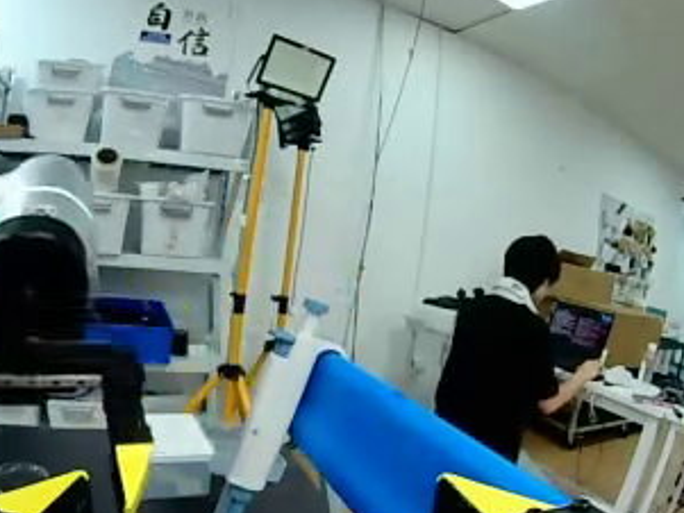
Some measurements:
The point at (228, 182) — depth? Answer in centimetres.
224.8 centimetres

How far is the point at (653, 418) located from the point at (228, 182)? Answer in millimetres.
2053 millimetres

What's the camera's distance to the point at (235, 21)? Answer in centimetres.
232.6 centimetres

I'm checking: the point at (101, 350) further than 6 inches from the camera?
Yes

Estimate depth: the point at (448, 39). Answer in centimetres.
297.1 centimetres

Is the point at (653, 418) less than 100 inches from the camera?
Yes

